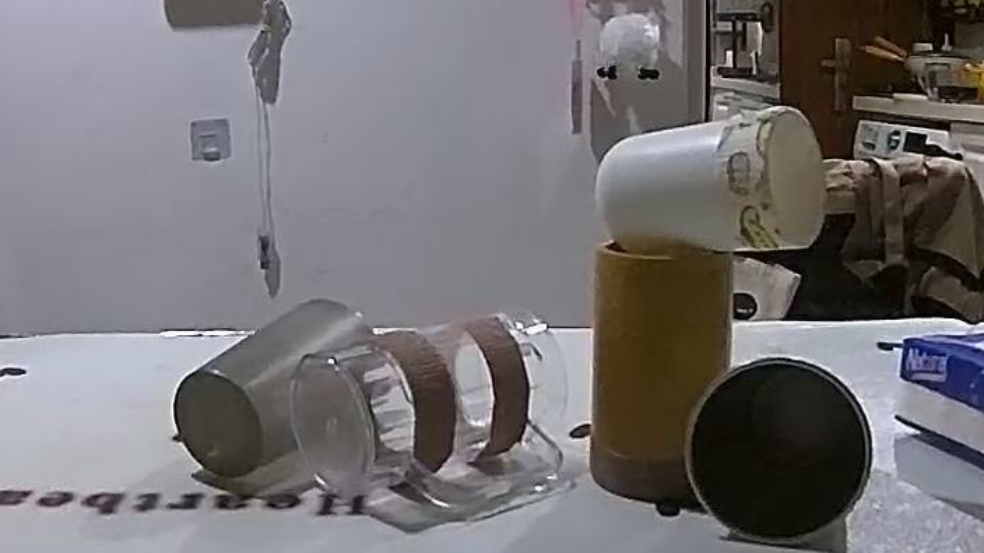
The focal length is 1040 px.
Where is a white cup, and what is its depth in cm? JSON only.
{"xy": [709, 200], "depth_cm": 45.4}
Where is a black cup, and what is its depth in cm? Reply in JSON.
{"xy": [776, 450], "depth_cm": 44.5}
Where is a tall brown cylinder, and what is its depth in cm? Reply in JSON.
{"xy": [657, 369], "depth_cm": 49.0}
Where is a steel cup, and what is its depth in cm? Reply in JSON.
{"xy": [253, 391], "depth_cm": 50.3}
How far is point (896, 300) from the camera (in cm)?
142.7
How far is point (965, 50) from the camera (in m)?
3.365
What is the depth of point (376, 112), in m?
1.375
